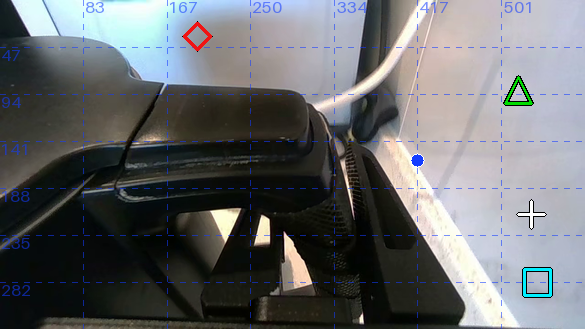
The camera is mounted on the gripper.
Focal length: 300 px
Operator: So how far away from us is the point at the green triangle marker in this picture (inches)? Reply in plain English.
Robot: The distance between the lens and the point at the green triangle marker is 6.8 in.
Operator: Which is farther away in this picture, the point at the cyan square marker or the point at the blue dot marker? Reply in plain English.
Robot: Between the point at the cyan square marker and the point at the blue dot marker, the one lying at greater depth is the point at the blue dot marker.
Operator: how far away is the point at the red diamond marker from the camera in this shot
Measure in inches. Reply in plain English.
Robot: The point at the red diamond marker has a depth from the camera of 11.8 in.
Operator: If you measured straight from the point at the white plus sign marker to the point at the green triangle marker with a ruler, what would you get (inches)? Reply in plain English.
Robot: The actual distance between the point at the white plus sign marker and the point at the green triangle marker is close to 2.9 in.
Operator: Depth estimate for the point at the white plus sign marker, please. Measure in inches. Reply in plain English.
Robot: The depth at the point at the white plus sign marker is 6.7 in.
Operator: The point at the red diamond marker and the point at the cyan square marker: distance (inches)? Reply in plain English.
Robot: The distance separating the point at the red diamond marker and the point at the cyan square marker is roughly 13.3 in.
